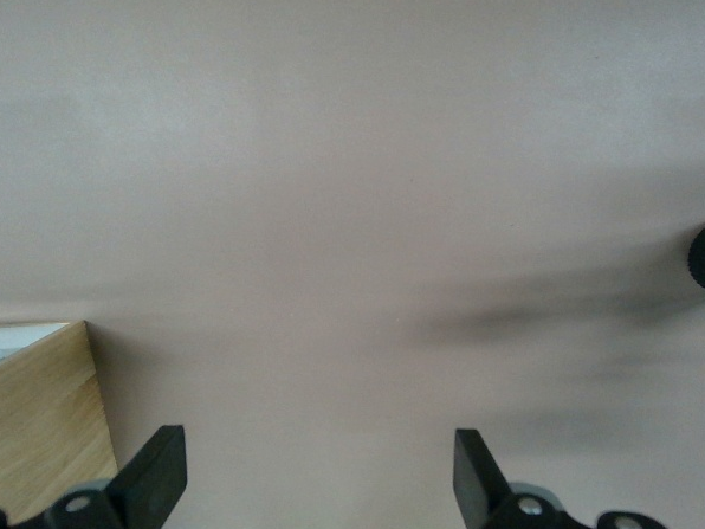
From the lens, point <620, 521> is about 95 millimetres away.
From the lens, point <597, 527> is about 97 millimetres away.
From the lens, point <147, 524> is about 118 millimetres away.
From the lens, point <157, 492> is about 127 millimetres away.
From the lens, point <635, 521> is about 95 millimetres away.
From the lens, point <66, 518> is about 97 millimetres away.
